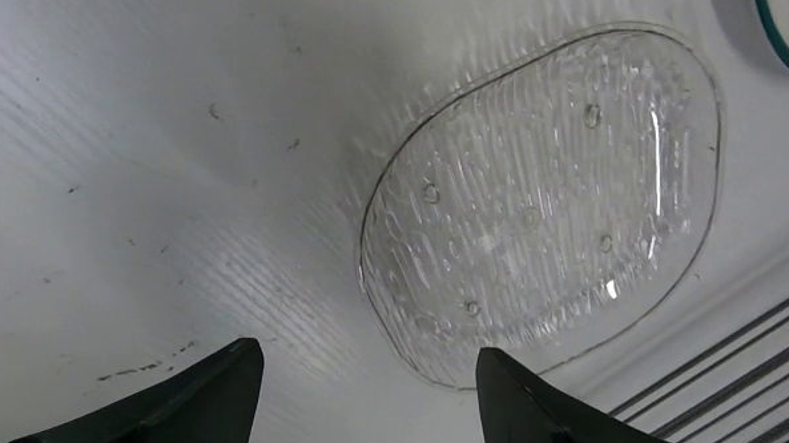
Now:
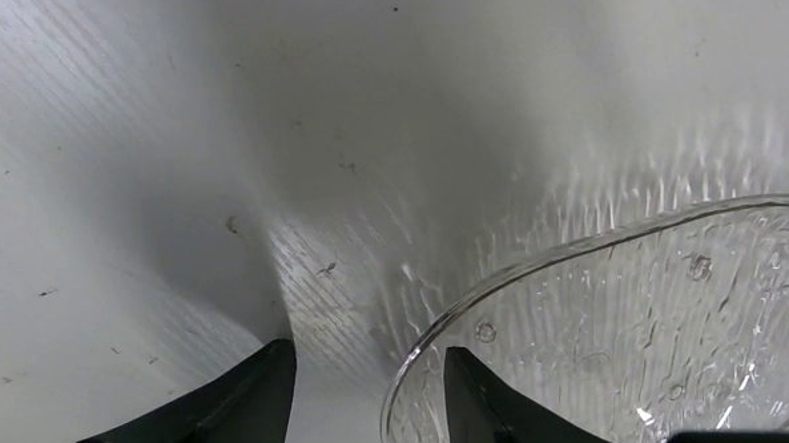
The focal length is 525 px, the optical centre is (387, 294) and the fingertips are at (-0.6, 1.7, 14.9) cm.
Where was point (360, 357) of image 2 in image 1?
[332, 230]
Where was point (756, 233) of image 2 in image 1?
[627, 74]
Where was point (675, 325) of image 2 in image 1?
[588, 177]
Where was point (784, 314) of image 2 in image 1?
[672, 149]
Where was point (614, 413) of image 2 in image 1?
[559, 273]
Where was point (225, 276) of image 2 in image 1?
[214, 160]
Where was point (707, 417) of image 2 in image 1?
[637, 264]
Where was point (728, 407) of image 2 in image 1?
[651, 252]
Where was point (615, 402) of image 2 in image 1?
[558, 261]
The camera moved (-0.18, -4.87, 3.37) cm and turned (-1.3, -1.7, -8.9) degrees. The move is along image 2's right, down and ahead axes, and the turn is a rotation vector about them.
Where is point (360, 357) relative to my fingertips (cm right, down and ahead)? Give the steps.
Same point in image 1: (332, 230)
Lens distortion: small
Without the rotation = (332, 230) rotated by (1.3, 1.7, 8.9) degrees = (359, 212)
Parallax in y = 212 − 357 = -145 px
Pixels from centre = 212 − 294 = -82 px
Depth = (focal length × move down − pixels from centre × move ahead) ÷ parallax = (525 × (-4.87) − (-82) × 3.37) ÷ (-145) = (-2556.75 − (-276.34)) ÷ (-145) = -2280.41 ÷ (-145) = 15.7 cm
Right of the camera = (x − centre x) × depth ÷ focal length = (360 − 387) × 15.7 ÷ 525 = -0.8 cm
Down from the camera = (y − centre y) × depth ÷ focal length = (357 − 294) × 15.7 ÷ 525 = 1.9 cm
From the fingertips = (right, down, depth) − fingertips = (-0.8, 1.9, 15.7) − (-0.6, 1.7, 14.9) = (-0.2, 0.2, 0.8) cm
Is that point where the fingertips would close? yes
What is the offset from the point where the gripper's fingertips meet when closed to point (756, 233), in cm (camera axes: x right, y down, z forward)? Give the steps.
Same point in image 1: (627, 74)
Lens distortion: small
Without the rotation = (627, 74) rotated by (1.3, 1.7, 8.9) degrees = (681, 99)
Parallax in y = 99 − 233 = -134 px
Pixels from centre = 99 − 294 = -195 px
Depth = (focal length × move down − pixels from centre × move ahead) ÷ parallax = (525 × (-4.87) − (-195) × 3.37) ÷ (-134) = (-2556.75 − (-657.15)) ÷ (-134) = -1899.6 ÷ (-134) = 14.2 cm
Right of the camera = (x − centre x) × depth ÷ focal length = (756 − 387) × 14.2 ÷ 525 = 10.0 cm
Down from the camera = (y − centre y) × depth ÷ focal length = (233 − 294) × 14.2 ÷ 525 = -1.6 cm
From the fingertips = (right, down, depth) − fingertips = (10.0, -1.6, 14.2) − (-0.6, 1.7, 14.9) = (10.6, -3.3, -0.7) cm
Is that point where the fingertips would close? no
